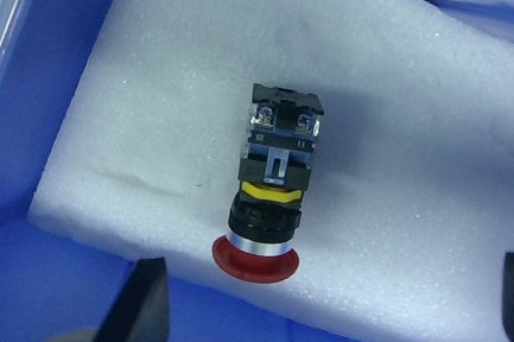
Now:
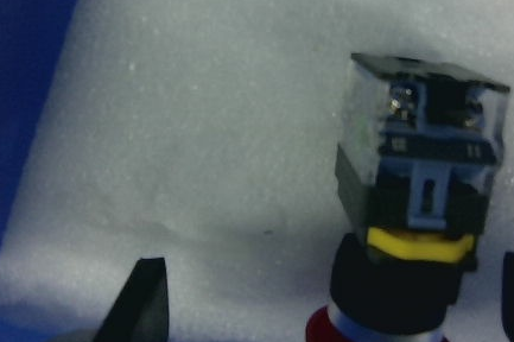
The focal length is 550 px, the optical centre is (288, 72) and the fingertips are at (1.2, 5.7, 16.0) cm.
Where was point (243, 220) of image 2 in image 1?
[185, 177]
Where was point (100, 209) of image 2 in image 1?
[99, 163]
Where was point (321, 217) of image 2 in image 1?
[232, 178]
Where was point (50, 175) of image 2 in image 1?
[72, 140]
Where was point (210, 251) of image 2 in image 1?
[164, 194]
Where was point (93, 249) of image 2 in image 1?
[94, 187]
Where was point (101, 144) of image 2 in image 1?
[103, 125]
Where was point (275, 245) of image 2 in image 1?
[204, 193]
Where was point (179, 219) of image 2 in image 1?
[147, 173]
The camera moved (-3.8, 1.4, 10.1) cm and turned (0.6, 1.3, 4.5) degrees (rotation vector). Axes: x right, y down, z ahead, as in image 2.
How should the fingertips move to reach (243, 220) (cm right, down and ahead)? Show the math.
In image 1: (185, 177)
Lens distortion: small
Corrected for the turn = (185, 177) rotated by (-0.6, -1.3, -4.5) degrees = (181, 192)
Parallax in x = 181 - 243 = -62 px
Pixels from centre = 181 - 288 = -107 px
Depth = (focal length * move right - pixels from centre * move ahead) / parallax = (550 * (-3.8) - (-107) * 10.1) / (-62) = (-2090 - (-1080.7)) / (-62) = -1009.3 / (-62) = 16.3 cm
Right of the camera = (x - centre x) * depth / focal length = (243 - 288) * 16.3 / 550 = -1.3 cm
Down from the camera = (y - centre y) * depth / focal length = (220 - 72) * 16.3 / 550 = 4.4 cm
From the fingertips = (right, down, depth) - fingertips = (-1.3, 4.4, 16.3) - (1.2, 5.7, 16.0) = (-2.5, -1.3, 0.3) cm
Would closing now pinch that exact spot? maybe
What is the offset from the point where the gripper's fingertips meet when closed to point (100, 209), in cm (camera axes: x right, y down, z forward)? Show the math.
In image 1: (99, 163)
Lens distortion: small
Corrected for the turn = (99, 163) rotated by (-0.6, -1.3, -4.5) degrees = (93, 185)
Parallax in y = 185 - 209 = -24 px
Pixels from centre = 185 - 72 = 113 px
Depth = (focal length * move down - pixels from centre * move ahead) / parallax = (550 * 1.4 - 113 * 10.1) / (-24) = (770 - 1141.3) / (-24) = -371.3 / (-24) = 15.5 cm
Right of the camera = (x - centre x) * depth / focal length = (100 - 288) * 15.5 / 550 = -5.3 cm
Down from the camera = (y - centre y) * depth / focal length = (209 - 72) * 15.5 / 550 = 3.9 cm
From the fingertips = (right, down, depth) - fingertips = (-5.3, 3.9, 15.5) - (1.2, 5.7, 16.0) = (-6.5, -1.8, -0.5) cm
Would closing now pinch that exact spot? no
